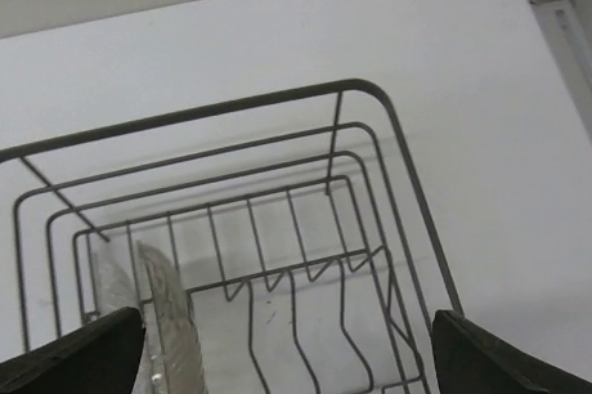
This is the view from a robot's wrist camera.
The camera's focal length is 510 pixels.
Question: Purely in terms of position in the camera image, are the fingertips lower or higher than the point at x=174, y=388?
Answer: Higher

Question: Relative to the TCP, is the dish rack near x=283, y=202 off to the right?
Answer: No

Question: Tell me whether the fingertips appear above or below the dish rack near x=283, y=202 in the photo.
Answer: Below

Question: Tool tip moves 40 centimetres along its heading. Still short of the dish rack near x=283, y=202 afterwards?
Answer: No

